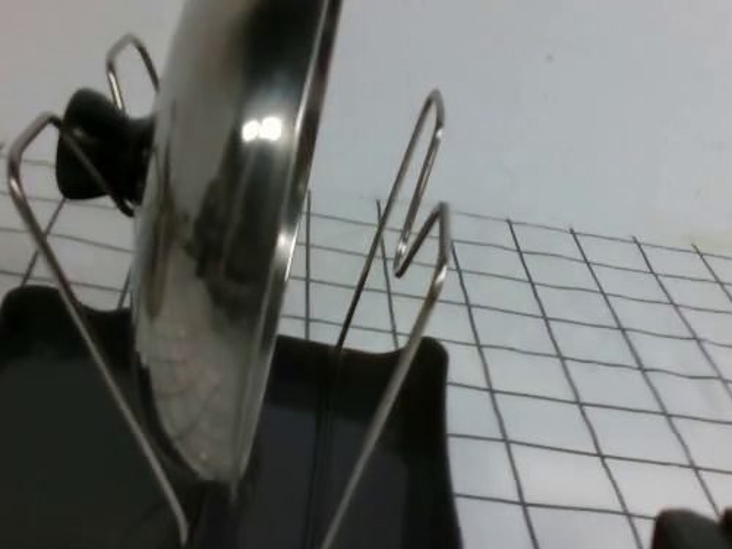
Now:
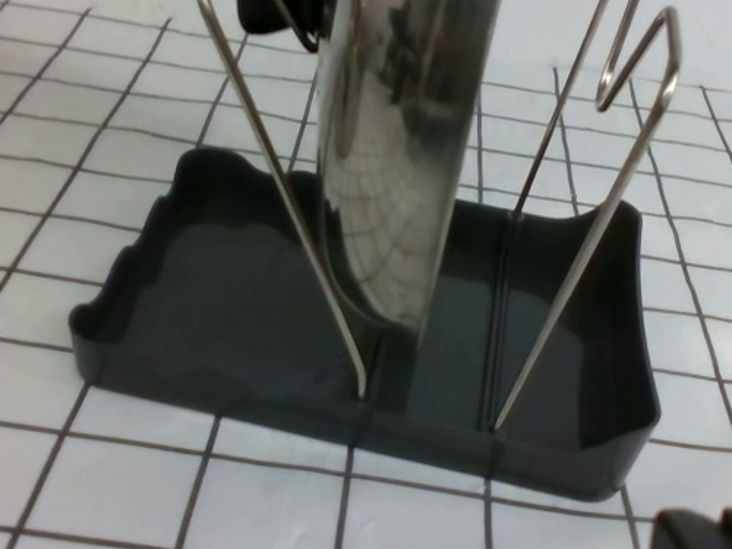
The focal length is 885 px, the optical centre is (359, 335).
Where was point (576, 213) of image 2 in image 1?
[395, 343]
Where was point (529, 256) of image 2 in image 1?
[352, 388]
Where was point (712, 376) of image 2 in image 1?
[516, 500]
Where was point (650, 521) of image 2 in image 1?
out of view
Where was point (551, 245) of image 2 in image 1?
[372, 377]
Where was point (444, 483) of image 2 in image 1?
out of view
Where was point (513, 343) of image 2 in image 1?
[337, 475]
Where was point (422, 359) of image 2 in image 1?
[249, 496]
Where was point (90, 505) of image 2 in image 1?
out of view
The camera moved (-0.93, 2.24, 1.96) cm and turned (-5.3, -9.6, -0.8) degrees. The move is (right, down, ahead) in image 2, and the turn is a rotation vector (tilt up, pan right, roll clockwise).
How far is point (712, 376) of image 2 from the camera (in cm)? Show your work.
In image 1: (516, 500)
Lens distortion: small
With the camera's turn undone = (516, 500) rotated by (5.3, 9.6, 0.8) degrees = (670, 425)
Parallax in y = 425 - 376 = 49 px
Pixels from centre = 425 - 335 = 90 px
Depth = (focal length * move down - pixels from centre * move ahead) / parallax = (885 * 2.24 - 90 * 1.96) / 49 = (1982.4 - 176.4) / 49 = 1806 / 49 = 36.9 cm
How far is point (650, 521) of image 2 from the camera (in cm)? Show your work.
In image 1: out of view, so can't triangulate
Depth by eye ≈ 31.1 cm
